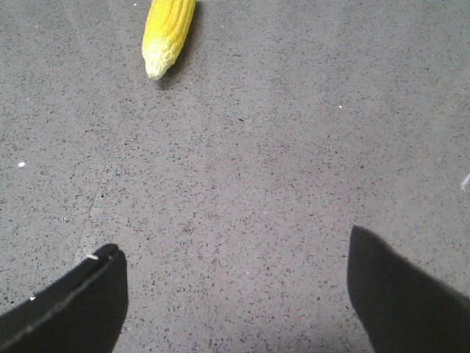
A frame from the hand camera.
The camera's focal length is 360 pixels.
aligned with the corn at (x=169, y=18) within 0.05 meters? Nope
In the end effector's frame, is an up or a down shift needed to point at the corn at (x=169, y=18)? In the end effector's frame, the vertical direction toward the corn at (x=169, y=18) is up.
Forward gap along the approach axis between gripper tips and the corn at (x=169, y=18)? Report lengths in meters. The gripper's remaining advance to be level with the corn at (x=169, y=18) is 0.348 meters.
